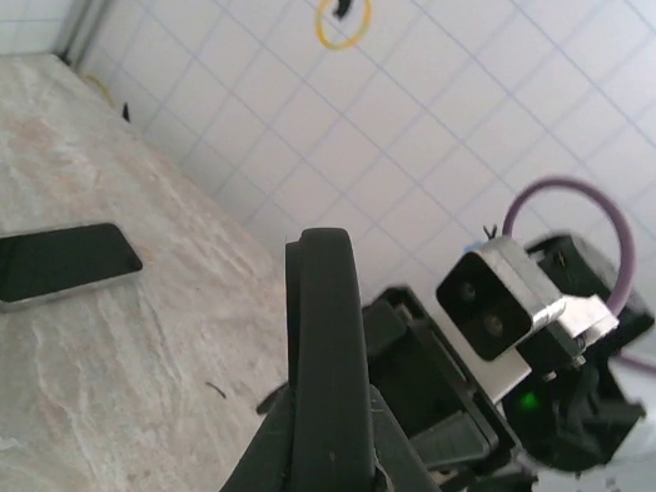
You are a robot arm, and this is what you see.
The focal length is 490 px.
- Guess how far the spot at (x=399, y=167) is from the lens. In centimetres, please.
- 68.7 cm.
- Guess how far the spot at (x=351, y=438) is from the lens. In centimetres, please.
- 6.6 cm.
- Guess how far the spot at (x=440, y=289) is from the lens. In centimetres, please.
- 22.8 cm.
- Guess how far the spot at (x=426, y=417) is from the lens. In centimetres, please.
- 23.2 cm.
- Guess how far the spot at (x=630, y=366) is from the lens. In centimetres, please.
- 34.5 cm.
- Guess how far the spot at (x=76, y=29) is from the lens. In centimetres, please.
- 69.4 cm.
